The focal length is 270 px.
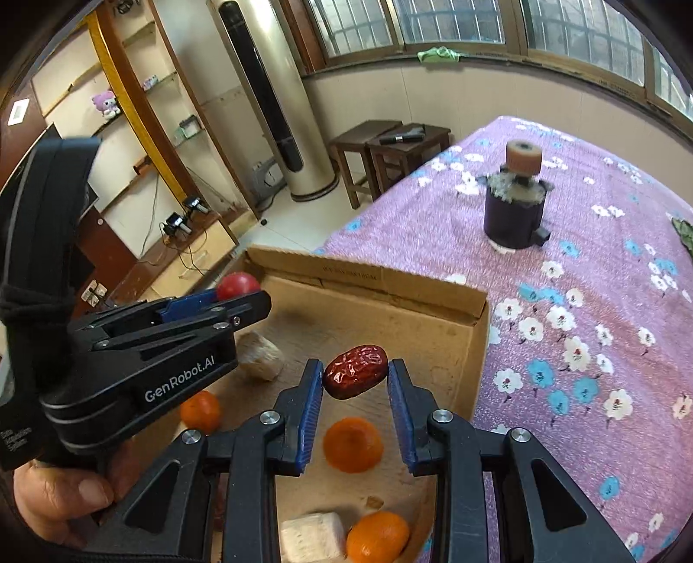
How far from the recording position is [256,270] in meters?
0.238

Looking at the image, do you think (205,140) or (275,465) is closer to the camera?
(275,465)

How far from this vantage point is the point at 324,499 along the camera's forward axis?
0.428 feet

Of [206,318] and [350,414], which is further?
[350,414]

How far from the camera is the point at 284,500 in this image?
13.2 centimetres

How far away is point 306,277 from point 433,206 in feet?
0.508

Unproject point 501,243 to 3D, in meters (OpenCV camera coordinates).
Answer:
(0.137, -0.051, 0.217)

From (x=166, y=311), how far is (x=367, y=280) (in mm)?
139

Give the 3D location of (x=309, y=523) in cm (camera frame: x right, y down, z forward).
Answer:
(-2.4, 12.0, 10.3)

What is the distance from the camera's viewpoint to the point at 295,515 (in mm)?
125

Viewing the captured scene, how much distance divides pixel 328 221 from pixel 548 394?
1.603 metres

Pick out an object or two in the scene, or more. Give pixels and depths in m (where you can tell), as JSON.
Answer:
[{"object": "purple flowered tablecloth", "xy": [584, 303]}, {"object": "round knob", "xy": [524, 159], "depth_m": 0.163}, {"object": "wrinkled red date", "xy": [356, 370], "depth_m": 0.116}]

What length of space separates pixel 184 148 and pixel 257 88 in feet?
2.015

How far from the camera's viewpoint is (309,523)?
0.339 ft

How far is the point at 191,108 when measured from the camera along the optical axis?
44.32 inches

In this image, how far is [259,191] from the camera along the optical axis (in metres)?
1.899

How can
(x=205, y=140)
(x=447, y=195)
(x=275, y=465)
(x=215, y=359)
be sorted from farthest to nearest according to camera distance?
1. (x=205, y=140)
2. (x=447, y=195)
3. (x=215, y=359)
4. (x=275, y=465)

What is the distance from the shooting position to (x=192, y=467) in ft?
0.165
